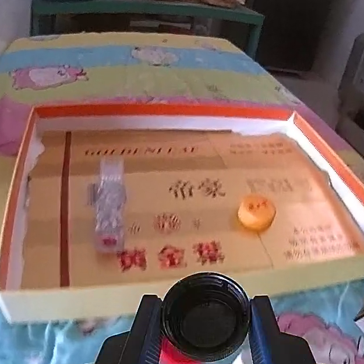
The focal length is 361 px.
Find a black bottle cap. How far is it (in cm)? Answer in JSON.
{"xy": [207, 317], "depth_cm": 12.3}
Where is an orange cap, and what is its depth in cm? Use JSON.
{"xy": [255, 213], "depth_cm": 28.6}
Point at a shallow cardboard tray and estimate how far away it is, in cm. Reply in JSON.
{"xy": [118, 287], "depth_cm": 18.7}
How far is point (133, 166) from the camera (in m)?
0.33
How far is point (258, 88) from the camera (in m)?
0.56
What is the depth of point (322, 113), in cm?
195.1
